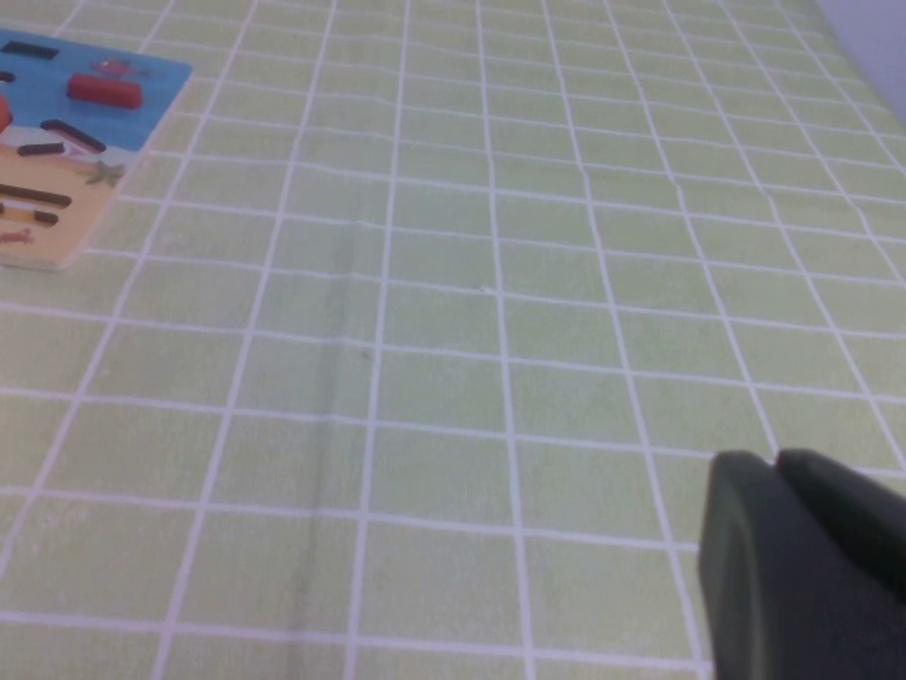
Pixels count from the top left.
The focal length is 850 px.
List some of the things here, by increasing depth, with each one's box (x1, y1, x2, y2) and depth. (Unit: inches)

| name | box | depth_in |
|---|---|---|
| blue and beige board | [0, 28, 191, 269] | 14.7 |
| red cylindrical object | [68, 74, 143, 109] | 16.1 |

